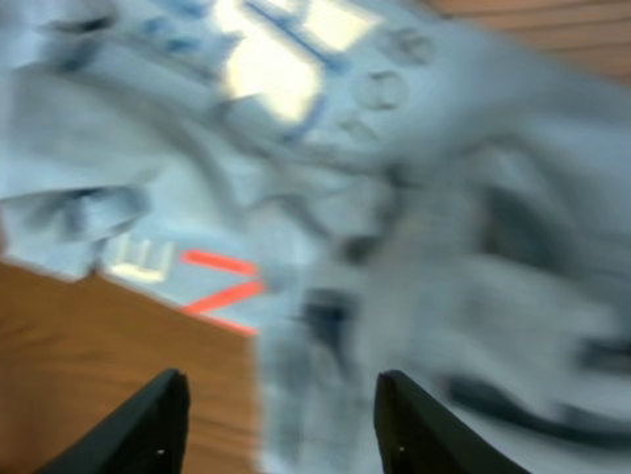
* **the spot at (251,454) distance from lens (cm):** 26
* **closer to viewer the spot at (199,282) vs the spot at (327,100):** spot at (327,100)
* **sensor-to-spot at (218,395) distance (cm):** 26
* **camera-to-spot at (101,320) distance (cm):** 28
